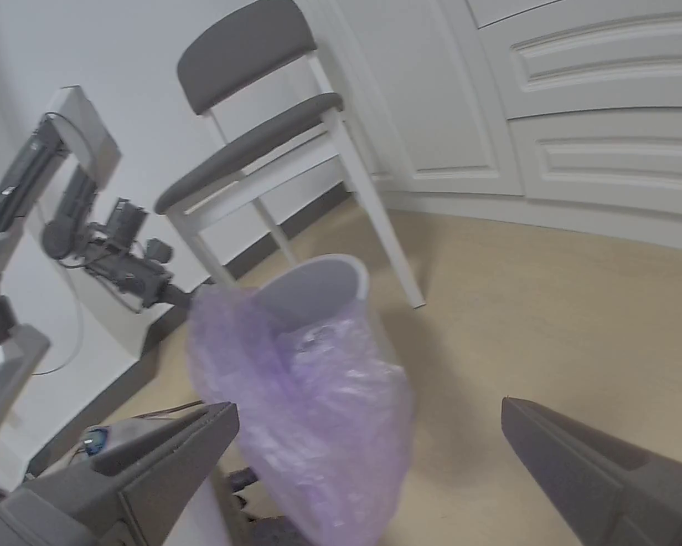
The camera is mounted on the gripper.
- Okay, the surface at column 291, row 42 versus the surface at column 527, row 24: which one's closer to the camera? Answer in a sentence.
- Of the surface at column 527, row 24 and the surface at column 291, row 42, the one nearer the lens is the surface at column 527, row 24.
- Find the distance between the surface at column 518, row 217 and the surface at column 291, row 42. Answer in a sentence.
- The straight-line distance between the surface at column 518, row 217 and the surface at column 291, row 42 is 0.725 meters.
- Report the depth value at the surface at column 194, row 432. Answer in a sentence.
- Seen from the camera, the surface at column 194, row 432 lies at a depth of 0.076 meters.
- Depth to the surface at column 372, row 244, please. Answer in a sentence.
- Looking through the camera, the surface at column 372, row 244 is about 0.923 meters away.
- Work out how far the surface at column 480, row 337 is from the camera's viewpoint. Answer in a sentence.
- The distance from the camera to the surface at column 480, row 337 is 0.455 meters.
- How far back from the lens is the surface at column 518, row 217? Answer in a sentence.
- The estimated depth of the surface at column 518, row 217 from the camera is 0.616 meters.
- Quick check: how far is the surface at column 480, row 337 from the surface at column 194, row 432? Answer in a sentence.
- The distance from the surface at column 480, row 337 to the surface at column 194, row 432 is 0.478 meters.
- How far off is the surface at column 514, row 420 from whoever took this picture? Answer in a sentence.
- The distance between the camera and the surface at column 514, row 420 comes out to 0.078 meters.
